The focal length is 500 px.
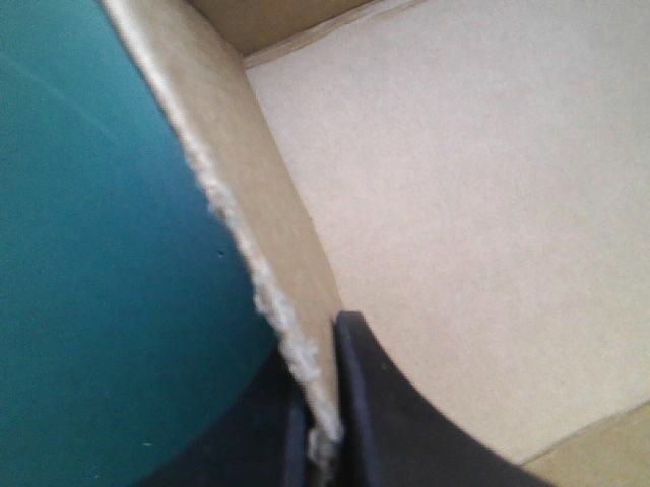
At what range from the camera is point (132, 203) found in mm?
185

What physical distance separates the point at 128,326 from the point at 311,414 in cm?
12.9

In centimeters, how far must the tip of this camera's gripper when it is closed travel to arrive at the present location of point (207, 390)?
8.6

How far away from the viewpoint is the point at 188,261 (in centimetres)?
18.6

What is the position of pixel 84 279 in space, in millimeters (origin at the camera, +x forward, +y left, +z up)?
(185, 86, -22)

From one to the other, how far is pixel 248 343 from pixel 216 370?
0.01 meters

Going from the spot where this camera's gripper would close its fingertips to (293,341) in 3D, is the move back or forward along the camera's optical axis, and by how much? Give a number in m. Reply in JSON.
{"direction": "back", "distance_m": 0.033}

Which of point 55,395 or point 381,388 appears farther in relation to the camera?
point 55,395

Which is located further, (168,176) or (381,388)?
(168,176)

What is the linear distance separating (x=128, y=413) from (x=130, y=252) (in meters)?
0.06

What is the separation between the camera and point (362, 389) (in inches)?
3.27

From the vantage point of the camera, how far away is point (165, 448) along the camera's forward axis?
0.19 meters

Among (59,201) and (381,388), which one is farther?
(59,201)

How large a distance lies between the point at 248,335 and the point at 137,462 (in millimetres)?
62

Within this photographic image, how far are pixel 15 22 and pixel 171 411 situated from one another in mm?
154

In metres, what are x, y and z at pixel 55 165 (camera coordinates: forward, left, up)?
(0.185, 0.097, 0.019)

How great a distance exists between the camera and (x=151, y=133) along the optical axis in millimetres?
186

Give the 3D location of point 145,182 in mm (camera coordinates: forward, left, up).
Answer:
(186, 65, 13)

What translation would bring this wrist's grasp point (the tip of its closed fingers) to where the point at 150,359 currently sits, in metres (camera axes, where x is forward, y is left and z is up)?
(0.066, 0.064, -0.021)

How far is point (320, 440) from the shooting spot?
3.17 inches

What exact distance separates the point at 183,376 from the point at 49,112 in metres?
0.11

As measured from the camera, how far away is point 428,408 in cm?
7.7

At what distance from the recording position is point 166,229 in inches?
7.32

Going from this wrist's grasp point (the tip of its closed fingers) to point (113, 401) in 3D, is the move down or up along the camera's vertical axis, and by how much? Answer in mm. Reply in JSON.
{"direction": "down", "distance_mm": 36}

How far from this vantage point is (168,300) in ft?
0.61
